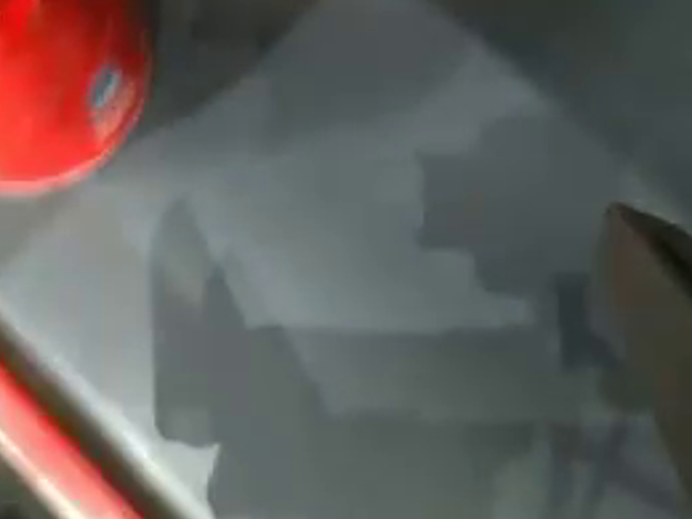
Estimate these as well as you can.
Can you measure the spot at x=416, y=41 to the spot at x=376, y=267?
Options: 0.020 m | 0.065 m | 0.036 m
0.065 m
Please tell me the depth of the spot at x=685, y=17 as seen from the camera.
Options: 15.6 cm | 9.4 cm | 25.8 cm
25.8 cm
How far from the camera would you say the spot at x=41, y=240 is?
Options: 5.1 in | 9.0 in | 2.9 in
9.0 in
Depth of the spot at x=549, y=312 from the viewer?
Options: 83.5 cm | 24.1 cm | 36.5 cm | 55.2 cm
24.1 cm
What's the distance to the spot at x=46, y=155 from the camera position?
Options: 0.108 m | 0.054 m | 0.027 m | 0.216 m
0.216 m
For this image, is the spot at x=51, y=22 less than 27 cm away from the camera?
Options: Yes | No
Yes
